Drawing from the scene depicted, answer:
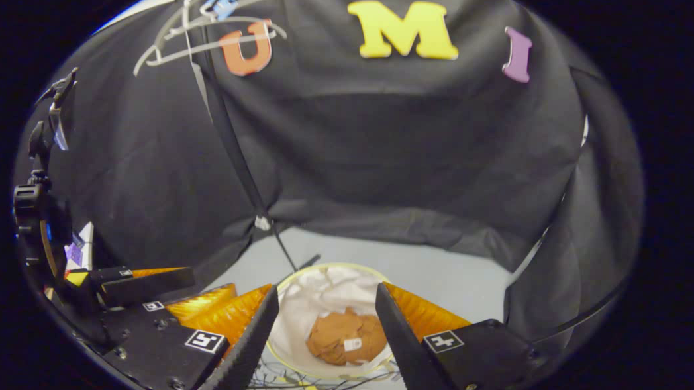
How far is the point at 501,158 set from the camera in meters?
0.699

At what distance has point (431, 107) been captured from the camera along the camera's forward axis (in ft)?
2.131

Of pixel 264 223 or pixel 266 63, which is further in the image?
pixel 264 223

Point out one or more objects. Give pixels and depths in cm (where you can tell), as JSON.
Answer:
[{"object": "grey floor", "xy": [451, 273], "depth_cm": 84.8}, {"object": "hamper", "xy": [305, 307]}]

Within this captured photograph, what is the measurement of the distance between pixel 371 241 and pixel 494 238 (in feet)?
2.067

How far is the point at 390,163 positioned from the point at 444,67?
49.2cm

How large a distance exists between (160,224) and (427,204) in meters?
1.461

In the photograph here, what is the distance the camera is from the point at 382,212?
3.472ft

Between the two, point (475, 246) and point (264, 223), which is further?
point (264, 223)

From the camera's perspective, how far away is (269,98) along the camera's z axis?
745 millimetres

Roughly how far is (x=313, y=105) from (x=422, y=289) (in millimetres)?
973

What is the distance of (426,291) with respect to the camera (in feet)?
2.656

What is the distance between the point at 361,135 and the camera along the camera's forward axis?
2.603 feet

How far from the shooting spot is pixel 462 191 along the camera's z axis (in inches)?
33.74

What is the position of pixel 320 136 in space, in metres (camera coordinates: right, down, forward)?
(-0.105, -0.271, 0.835)

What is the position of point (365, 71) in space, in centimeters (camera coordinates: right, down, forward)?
(7.4, -47.1, 60.6)

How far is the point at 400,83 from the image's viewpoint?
24.16 inches
